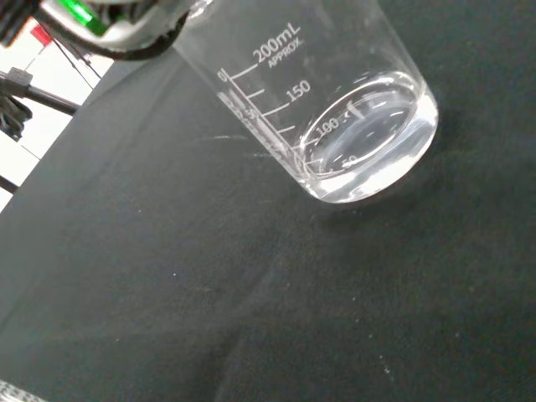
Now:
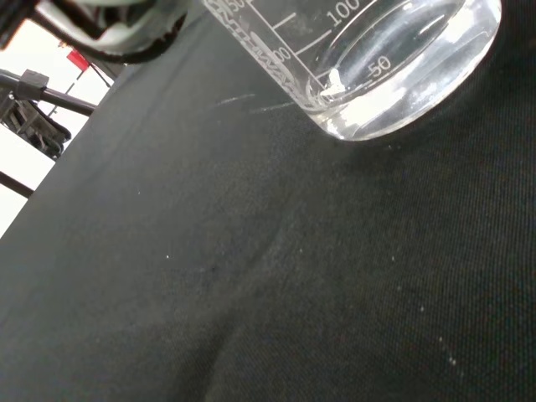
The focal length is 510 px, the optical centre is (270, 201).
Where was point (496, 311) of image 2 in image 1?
[414, 341]
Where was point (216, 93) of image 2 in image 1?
[208, 126]
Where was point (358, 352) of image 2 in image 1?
[328, 361]
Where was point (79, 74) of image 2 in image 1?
[40, 50]
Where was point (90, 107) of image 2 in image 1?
[71, 106]
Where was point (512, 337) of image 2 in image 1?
[422, 358]
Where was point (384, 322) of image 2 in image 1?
[347, 343]
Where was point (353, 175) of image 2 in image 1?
[327, 230]
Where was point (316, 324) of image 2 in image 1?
[300, 340]
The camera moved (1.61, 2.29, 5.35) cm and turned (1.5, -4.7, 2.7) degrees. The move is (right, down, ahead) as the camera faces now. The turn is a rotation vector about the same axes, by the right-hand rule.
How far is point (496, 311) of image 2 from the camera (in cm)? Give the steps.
Same point in image 1: (414, 341)
Lens distortion: small
With the camera's turn undone = (414, 341) rotated by (-1.5, 4.7, -2.7) degrees = (469, 351)
Shift in y = 351 − 311 = 40 px
Pixels from centre = 351 − 201 = 150 px
Depth = (focal length × move down − pixels from centre × move ahead) / shift = (510 × 2.29 − 150 × 5.35) / 40 = (1167.9 − 802.5) / 40 = 365.4 / 40 = 9.1 cm
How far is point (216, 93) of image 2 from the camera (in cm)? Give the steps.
Same point in image 1: (208, 126)
Lens distortion: small
With the camera's turn undone = (208, 126) rotated by (-1.5, 4.7, -2.7) degrees = (247, 142)
Shift in y = 142 − 93 = 49 px
Pixels from centre = 142 − 201 = -59 px
Depth = (focal length × move down − pixels from centre × move ahead) / shift = (510 × 2.29 − (-59) × 5.35) / 49 = (1167.9 − (-315.65)) / 49 = 1483.55 / 49 = 30.3 cm
